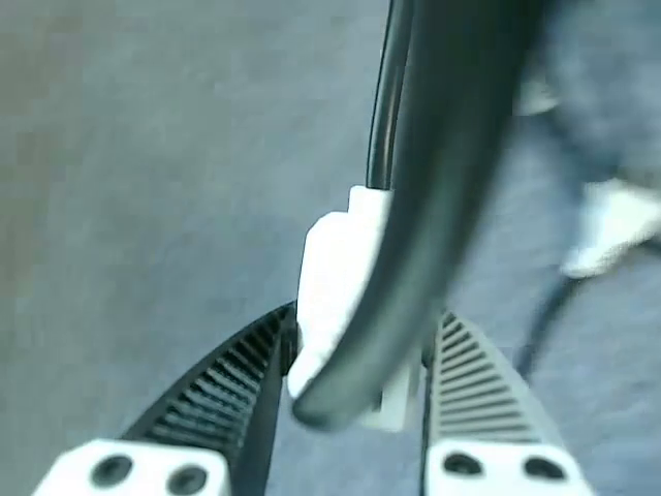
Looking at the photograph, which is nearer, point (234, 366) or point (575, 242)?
point (234, 366)

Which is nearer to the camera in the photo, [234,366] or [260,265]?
[234,366]

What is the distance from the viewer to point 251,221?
0.807 ft

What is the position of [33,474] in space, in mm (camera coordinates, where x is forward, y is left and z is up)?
(389, 247, -189)

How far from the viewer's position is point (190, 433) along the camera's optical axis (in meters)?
0.084

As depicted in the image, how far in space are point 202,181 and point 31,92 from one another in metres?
0.126

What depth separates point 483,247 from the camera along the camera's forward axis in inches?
8.12

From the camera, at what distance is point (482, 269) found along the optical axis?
8.22 inches

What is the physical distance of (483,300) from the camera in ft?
0.697

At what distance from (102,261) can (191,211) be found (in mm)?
80

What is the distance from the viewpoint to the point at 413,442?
0.244 metres

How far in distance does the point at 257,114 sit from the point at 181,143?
4.9 centimetres

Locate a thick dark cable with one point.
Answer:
(454, 155)

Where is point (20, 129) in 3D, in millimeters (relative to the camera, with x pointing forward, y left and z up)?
(290, 191, 74)

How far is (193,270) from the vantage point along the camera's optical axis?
0.268m

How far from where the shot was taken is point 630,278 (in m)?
0.189

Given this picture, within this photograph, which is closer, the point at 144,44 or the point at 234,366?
the point at 234,366

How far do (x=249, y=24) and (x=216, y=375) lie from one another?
0.582 ft
